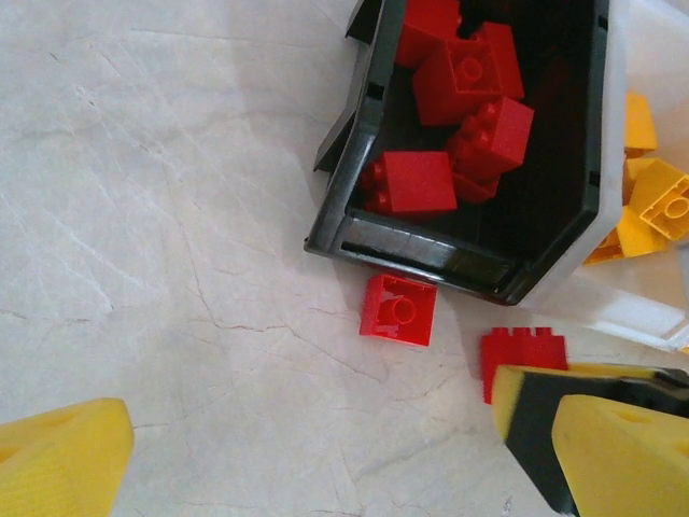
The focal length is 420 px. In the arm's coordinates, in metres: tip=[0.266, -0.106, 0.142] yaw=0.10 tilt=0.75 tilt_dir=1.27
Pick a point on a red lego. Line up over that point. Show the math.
Red lego: pixel (398, 304)
Spot straight below the gripper: (253, 384)
Gap right in the image ~ 0.068 m
Gap up in the image ~ 0.039 m
Image right, in the arm's axes = (cos(yaw), sin(yaw)) = (cos(0.10), sin(0.10)) = (0.995, 0.100)
Image up, in the arm's axes = (-sin(yaw), cos(yaw)) = (-0.100, 0.995)
Move = gap right * image right + gap up * image up = 0.068 * (0.995, 0.100) + 0.039 * (-0.100, 0.995) = (0.064, 0.046) m
Target = tip + move = (0.266, -0.106) + (0.064, 0.046) = (0.330, -0.060) m
Length of the move = sqrt(0.064**2 + 0.046**2) = 0.079 m
Lined up before the move (within 0.02 m)? 0.079 >= 0.02, so no
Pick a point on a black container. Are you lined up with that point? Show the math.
Black container: pixel (563, 75)
Spot straight below the gripper: (253, 384)
Gap right in the image ~ 0.147 m
Gap up in the image ~ 0.158 m
Image right, in the arm's axes = (cos(yaw), sin(yaw)) = (cos(0.10), sin(0.10)) = (0.995, 0.100)
Image up, in the arm's axes = (-sin(yaw), cos(yaw)) = (-0.100, 0.995)
Move = gap right * image right + gap up * image up = 0.147 * (0.995, 0.100) + 0.158 * (-0.100, 0.995) = (0.130, 0.172) m
Target = tip + move = (0.266, -0.106) + (0.130, 0.172) = (0.396, 0.066) m
Length of the move = sqrt(0.130**2 + 0.172**2) = 0.216 m
Lined up (within 0.02 m)? 0.216 >= 0.02, so no
